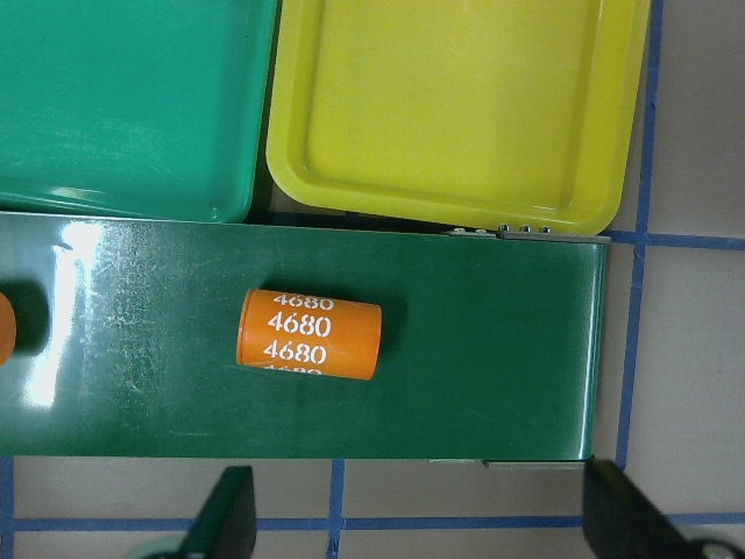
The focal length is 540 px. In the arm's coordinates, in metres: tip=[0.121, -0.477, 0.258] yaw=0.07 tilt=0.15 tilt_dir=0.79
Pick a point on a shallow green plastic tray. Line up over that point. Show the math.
Shallow green plastic tray: at (133, 99)
Going straight down, the gripper lands at: (364, 374)
Gap right in the picture ≈ -0.154 m
Gap up in the picture ≈ 0.188 m
Picture right, in the arm's axes = (cos(yaw), sin(yaw)) = (cos(0.07), sin(0.07)) = (0.998, 0.070)
Picture up, in the arm's axes = (-sin(yaw), cos(yaw)) = (-0.070, 0.998)
Move = gap right × picture right + gap up × picture up = -0.154 × (0.998, 0.070) + 0.188 × (-0.070, 0.998) = (-0.167, 0.177) m
Goal = tip + move = (0.121, -0.477) + (-0.167, 0.177) = (-0.046, -0.300) m
Length of the move = √((-0.167)² + 0.177²) = 0.243 m
Lined up to begin with (within 0.02 m)? 0.243 ≥ 0.02, so no
